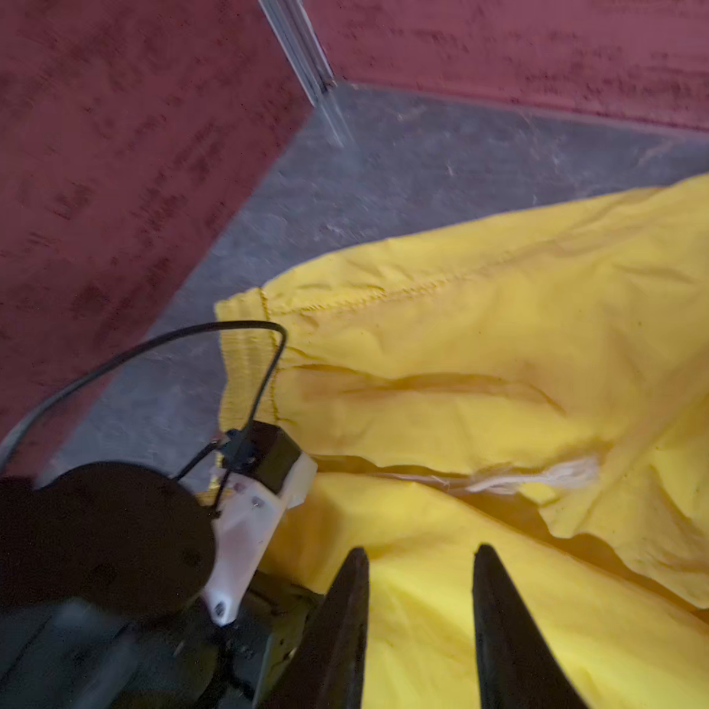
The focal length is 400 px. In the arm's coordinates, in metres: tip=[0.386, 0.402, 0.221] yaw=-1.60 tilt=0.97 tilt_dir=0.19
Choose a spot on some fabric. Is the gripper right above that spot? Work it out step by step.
Fabric: pixel (676, 333)
Where the gripper would land: (502, 564)
Error right in the image ≈ 0.143 m
Error up in the image ≈ 0.141 m
Image right, in the arm's axes = (cos(yaw), sin(yaw)) = (cos(-1.60), sin(-1.60)) = (-0.029, -1.000)
Image up, in the arm's axes = (-sin(yaw), cos(yaw)) = (1.000, -0.029)
Move = error right × image right + error up × image up = 0.143 × (-0.029, -1.000) + 0.141 × (1.000, -0.029) = (0.137, -0.147) m
New position = tip + move = (0.386, 0.402) + (0.137, -0.147) = (0.523, 0.255) m
Length of the move = √(0.137² + (-0.147)²) = 0.201 m
Lined up (within 0.02 m)? 0.201 ≥ 0.02, so no
